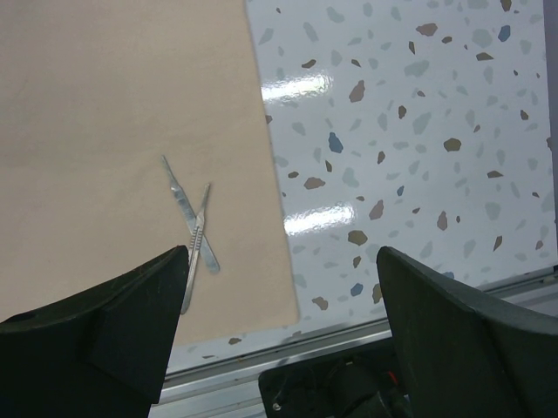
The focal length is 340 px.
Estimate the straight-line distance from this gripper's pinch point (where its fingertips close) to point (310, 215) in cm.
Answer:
20.1

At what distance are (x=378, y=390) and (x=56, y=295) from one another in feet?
1.07

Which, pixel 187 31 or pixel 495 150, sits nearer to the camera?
pixel 187 31

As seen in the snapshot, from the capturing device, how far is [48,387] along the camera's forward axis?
0.06 metres

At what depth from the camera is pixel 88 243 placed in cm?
32.5

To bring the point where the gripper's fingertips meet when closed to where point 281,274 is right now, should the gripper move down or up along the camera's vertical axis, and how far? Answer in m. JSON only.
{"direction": "down", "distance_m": 0.044}

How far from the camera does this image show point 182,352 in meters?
0.36

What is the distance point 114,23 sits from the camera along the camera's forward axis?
294mm

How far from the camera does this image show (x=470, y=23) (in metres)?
0.33

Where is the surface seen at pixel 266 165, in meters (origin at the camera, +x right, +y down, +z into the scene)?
(-0.019, -0.048, 0.332)

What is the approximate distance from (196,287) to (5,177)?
19.9 centimetres

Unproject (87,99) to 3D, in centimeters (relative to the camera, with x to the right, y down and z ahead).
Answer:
(-17.7, -10.2, 30.2)

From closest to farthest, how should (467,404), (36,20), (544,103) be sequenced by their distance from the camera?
(467,404) < (36,20) < (544,103)

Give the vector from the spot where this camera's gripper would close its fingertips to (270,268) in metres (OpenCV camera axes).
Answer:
(-0.014, 0.037, 0.202)

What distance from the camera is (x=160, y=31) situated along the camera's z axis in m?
0.30

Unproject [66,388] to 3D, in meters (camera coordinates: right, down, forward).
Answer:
(-0.044, 0.035, 0.068)

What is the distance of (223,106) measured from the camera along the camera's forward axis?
1.041 feet

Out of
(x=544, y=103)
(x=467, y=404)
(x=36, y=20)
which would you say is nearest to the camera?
(x=467, y=404)

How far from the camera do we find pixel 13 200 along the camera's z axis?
0.31 m

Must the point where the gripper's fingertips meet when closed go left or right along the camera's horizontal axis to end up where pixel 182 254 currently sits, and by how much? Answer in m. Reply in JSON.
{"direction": "left", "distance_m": 0.041}

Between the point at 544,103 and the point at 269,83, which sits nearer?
the point at 269,83

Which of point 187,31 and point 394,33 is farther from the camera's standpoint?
point 394,33

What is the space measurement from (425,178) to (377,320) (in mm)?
163

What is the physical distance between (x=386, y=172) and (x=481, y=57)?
14.7cm

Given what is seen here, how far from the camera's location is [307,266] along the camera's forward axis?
357 mm

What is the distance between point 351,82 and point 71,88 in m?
0.25
